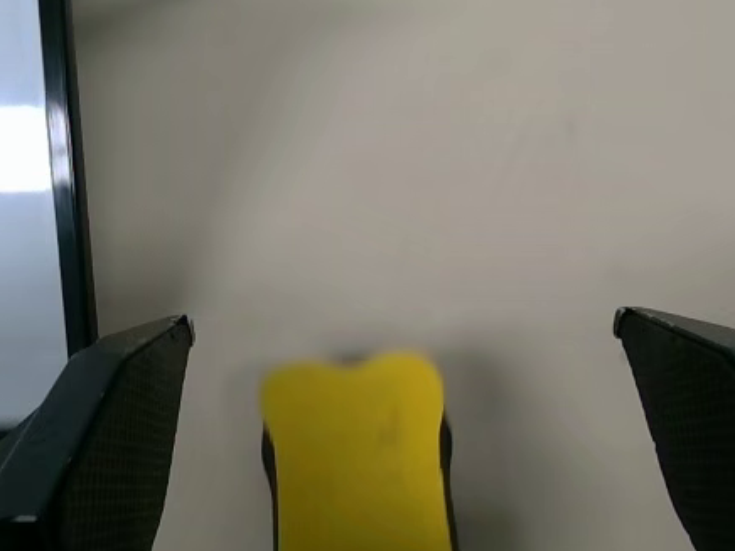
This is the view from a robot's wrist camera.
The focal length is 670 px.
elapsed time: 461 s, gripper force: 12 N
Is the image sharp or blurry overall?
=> Mostly blurry
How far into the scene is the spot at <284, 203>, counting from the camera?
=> Roughly 156 millimetres.
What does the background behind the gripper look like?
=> It is a plain, pale beige or greyish surface with soft shadows on it.
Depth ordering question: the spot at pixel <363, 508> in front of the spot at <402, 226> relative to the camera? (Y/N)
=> Y.
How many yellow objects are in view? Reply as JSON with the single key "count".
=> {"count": 1}
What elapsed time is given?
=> 461 s
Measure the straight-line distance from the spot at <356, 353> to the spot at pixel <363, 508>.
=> 36 millimetres or so.
